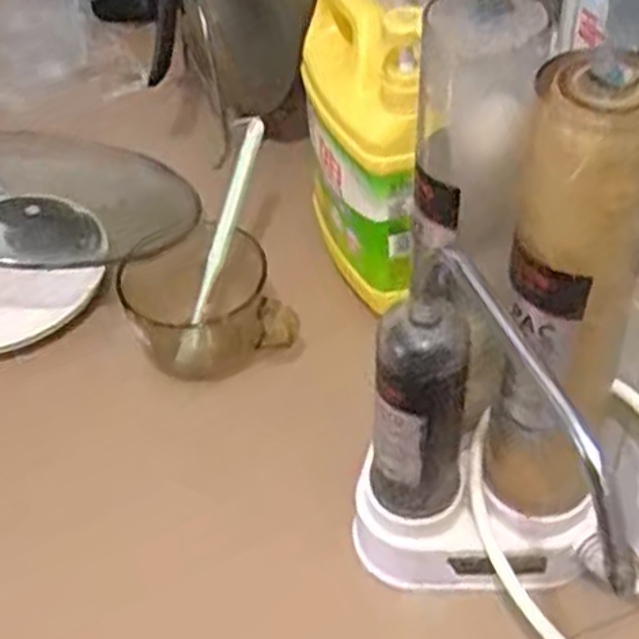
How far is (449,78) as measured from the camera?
0.400m

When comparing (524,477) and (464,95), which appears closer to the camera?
(464,95)

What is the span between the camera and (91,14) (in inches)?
40.46

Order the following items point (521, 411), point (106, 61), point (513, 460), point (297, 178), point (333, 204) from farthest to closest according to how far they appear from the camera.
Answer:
point (106, 61) → point (297, 178) → point (333, 204) → point (513, 460) → point (521, 411)

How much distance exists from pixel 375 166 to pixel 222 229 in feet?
0.444

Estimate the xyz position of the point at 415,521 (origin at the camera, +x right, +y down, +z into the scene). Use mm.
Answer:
(55, 115, 529)

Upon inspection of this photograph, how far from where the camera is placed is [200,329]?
0.653m

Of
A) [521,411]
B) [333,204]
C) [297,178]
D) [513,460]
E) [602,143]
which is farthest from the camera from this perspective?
[297,178]

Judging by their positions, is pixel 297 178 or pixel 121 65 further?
pixel 121 65

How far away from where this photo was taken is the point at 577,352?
1.385 feet

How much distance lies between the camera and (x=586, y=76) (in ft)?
1.149

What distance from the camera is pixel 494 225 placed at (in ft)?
1.537

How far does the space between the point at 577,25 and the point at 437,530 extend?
0.947 feet

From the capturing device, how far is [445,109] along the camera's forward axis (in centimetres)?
42.3

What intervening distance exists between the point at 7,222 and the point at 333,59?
0.321m

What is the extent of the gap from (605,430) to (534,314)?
0.474 ft

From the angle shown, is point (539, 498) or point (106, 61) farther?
point (106, 61)

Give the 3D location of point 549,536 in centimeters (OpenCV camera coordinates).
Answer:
(13.1, 12.3, 52.4)

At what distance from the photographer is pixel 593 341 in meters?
0.422

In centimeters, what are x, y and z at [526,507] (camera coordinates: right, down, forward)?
(12.0, 10.9, 53.5)

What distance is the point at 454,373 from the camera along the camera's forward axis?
45.1 cm

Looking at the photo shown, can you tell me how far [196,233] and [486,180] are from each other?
33.5cm

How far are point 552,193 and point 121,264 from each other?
1.273 ft
